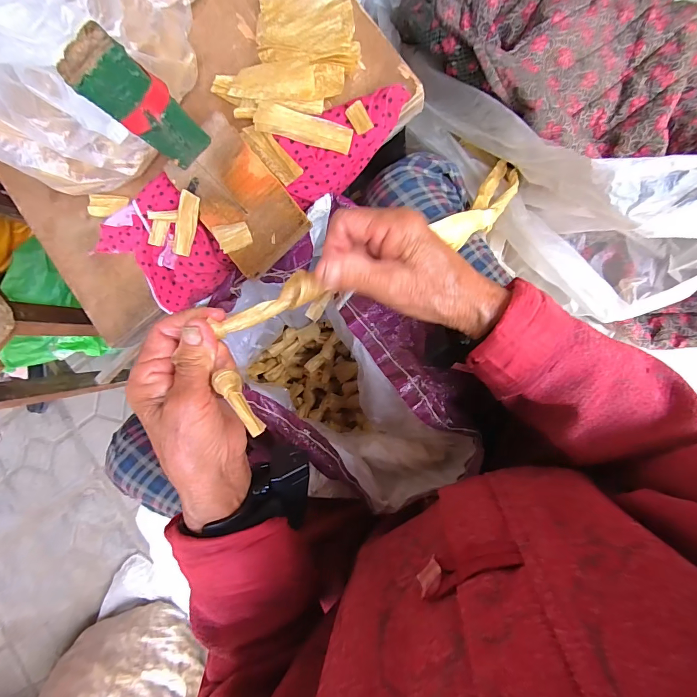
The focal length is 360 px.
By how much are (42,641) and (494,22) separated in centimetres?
170.3

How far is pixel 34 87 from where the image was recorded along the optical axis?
291mm

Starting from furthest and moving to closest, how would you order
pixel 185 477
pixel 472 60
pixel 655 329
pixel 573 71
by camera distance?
pixel 655 329, pixel 573 71, pixel 472 60, pixel 185 477

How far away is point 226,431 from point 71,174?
0.28 m

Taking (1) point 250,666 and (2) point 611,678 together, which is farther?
(1) point 250,666

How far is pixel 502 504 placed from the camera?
22.5 cm

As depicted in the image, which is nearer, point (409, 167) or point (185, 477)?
point (185, 477)

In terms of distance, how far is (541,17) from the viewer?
1.785 ft

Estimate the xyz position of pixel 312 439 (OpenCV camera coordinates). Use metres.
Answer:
(-0.034, 0.088, 0.350)

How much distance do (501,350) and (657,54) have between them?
652 millimetres

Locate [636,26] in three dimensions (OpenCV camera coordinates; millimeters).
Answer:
(439, -492, 557)

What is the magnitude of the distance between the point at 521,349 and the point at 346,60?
28.4 cm

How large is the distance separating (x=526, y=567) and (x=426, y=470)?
0.16 m

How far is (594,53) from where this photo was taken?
1.771 ft

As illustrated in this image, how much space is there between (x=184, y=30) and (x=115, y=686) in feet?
3.77

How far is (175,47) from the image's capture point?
0.33m

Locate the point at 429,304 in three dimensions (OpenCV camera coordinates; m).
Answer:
(0.052, -0.028, 0.235)

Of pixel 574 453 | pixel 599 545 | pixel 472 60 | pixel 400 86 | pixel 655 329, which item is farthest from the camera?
pixel 655 329

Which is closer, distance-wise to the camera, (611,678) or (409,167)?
(611,678)

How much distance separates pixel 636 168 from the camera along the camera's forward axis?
336 mm

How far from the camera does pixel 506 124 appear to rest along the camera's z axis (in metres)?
0.43

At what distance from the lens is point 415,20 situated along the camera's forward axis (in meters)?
0.51

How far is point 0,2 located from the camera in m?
0.23
